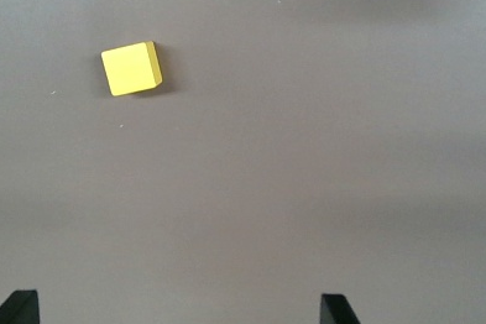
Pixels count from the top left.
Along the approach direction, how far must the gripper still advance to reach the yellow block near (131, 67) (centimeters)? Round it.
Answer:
36 cm.
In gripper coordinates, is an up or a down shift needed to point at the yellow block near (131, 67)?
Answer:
Up.
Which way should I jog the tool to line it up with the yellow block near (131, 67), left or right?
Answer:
Left.
